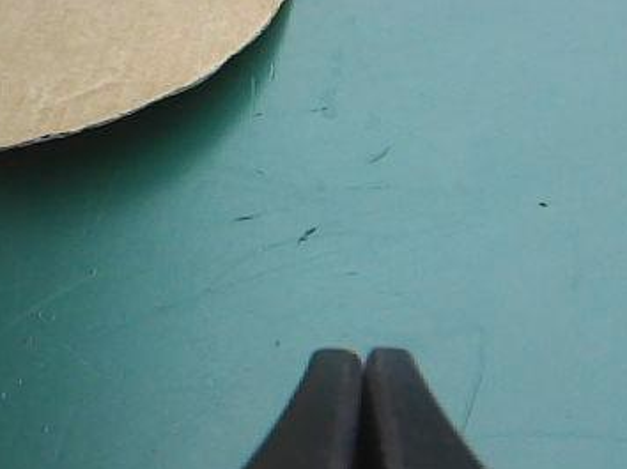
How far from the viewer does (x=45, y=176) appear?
252mm

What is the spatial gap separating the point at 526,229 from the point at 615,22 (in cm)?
7.9

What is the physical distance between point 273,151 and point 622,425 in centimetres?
11.9

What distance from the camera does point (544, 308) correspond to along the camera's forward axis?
0.759ft

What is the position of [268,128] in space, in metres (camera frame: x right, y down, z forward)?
(-0.013, -0.031, 0.255)

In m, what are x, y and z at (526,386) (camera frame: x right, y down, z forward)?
(0.054, 0.039, 0.223)

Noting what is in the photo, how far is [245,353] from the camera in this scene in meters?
0.229

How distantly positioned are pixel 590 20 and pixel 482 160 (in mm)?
62

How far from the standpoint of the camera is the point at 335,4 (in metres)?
0.274

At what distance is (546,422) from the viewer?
219 millimetres

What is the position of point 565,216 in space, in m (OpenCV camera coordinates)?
(0.070, -0.005, 0.242)

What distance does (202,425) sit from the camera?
8.76 inches

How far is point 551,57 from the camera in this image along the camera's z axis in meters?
0.263

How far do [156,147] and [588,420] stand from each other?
0.139m

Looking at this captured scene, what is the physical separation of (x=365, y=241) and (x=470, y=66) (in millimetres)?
67

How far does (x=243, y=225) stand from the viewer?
0.799ft

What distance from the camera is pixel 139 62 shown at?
0.254 meters
